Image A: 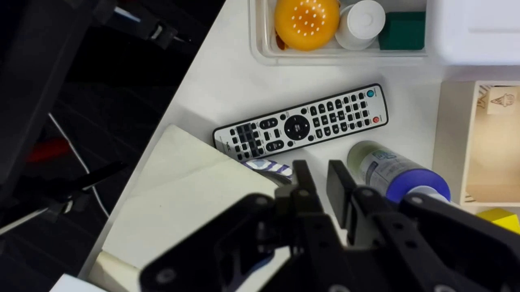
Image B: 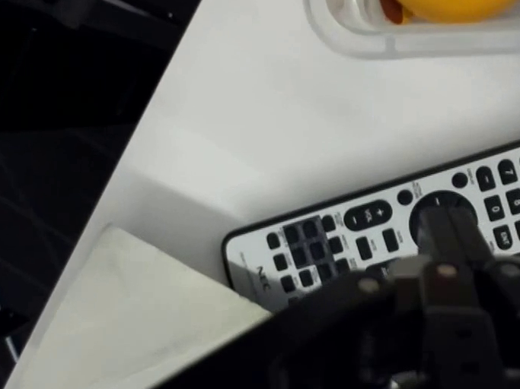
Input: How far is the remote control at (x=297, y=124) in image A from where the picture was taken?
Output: 36.2 cm
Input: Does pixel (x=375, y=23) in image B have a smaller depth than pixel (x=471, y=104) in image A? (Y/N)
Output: Y
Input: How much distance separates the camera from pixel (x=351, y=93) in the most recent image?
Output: 26.0 cm
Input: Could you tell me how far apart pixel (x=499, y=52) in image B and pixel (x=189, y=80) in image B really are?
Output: 14.6 cm
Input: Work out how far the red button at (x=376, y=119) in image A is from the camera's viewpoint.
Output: 36.0 cm
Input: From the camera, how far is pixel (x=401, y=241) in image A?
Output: 9.1 cm
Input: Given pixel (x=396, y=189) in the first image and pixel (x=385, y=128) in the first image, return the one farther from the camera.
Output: pixel (x=385, y=128) in the first image
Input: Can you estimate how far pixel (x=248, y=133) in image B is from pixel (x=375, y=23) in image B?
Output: 7.8 cm
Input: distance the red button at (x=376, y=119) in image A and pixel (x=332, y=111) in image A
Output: 5.3 cm
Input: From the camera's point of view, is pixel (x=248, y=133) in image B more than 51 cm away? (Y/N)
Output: N
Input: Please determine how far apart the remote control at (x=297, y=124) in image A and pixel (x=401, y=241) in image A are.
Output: 27.7 cm
